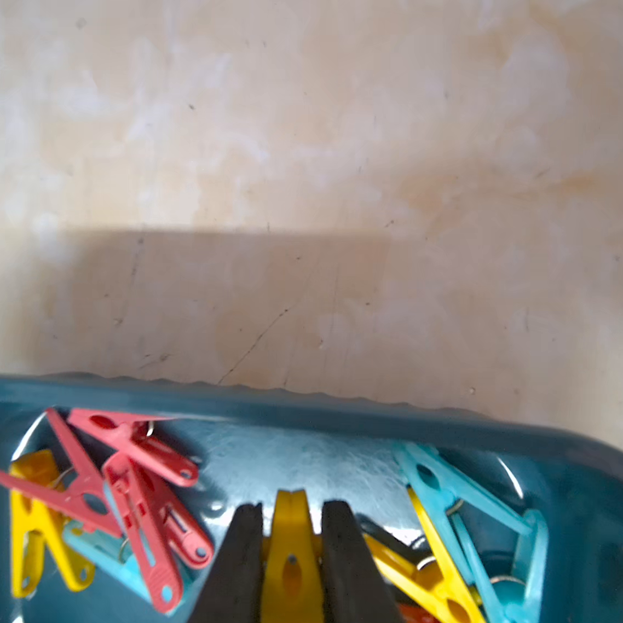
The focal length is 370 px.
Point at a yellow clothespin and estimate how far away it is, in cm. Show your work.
Pixel: (292, 547)
Edges: (264, 573), (319, 573)
Size in the image = 319 - 264 = 55 px
Actual size ≈ 1.1 cm
Distance = focal length · actual size / size in the image = 370 · 1.1 / 55 = 7.4 cm
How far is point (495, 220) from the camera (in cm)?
14.3
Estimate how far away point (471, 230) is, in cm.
14.4
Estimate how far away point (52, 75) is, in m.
0.159
